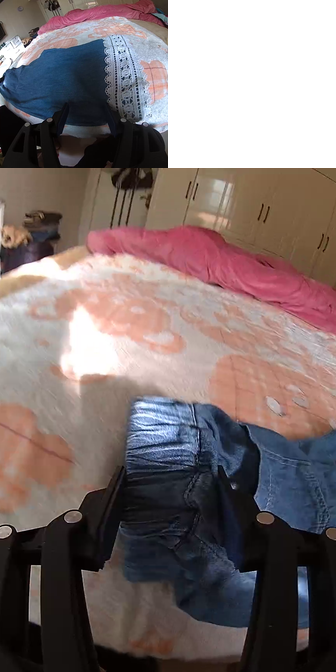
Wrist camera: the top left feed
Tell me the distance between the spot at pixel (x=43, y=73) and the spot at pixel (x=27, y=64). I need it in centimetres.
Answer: About 24.0 centimetres.
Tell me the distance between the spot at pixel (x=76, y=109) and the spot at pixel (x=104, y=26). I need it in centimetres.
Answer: About 44.3 centimetres.
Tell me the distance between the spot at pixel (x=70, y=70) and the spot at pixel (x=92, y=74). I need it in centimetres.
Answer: About 4.6 centimetres.
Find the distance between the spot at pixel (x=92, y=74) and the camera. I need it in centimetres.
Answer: Maybe 13.9 centimetres.
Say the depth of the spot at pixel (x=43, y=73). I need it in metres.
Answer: About 0.182 metres from the camera.
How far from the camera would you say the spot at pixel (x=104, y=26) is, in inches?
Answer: That's 13.6 inches.
